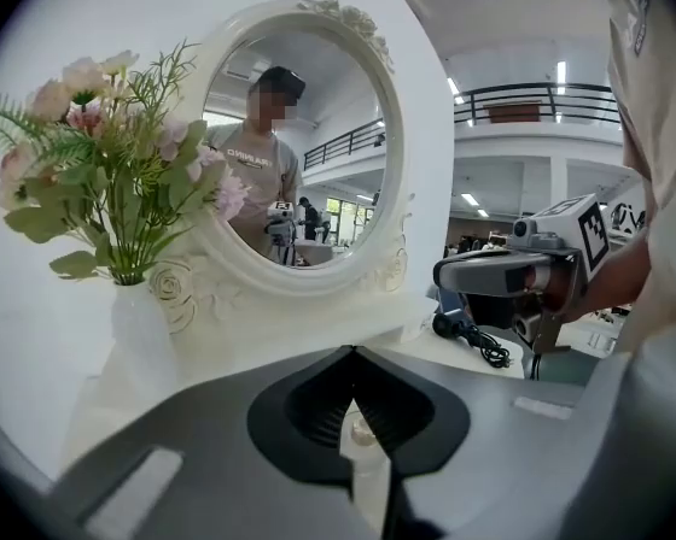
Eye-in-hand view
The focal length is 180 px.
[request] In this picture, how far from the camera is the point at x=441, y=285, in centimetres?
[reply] Somewhere near 15.1 centimetres.
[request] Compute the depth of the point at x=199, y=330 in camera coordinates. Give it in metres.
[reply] Somewhere near 0.247 metres.
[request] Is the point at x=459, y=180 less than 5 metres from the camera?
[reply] Yes
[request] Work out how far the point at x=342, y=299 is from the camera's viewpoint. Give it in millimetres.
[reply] 428 millimetres, roughly.
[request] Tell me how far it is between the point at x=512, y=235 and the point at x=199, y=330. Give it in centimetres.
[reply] They're about 44.8 centimetres apart.
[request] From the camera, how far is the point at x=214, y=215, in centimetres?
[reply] It's roughly 18.7 centimetres from the lens.
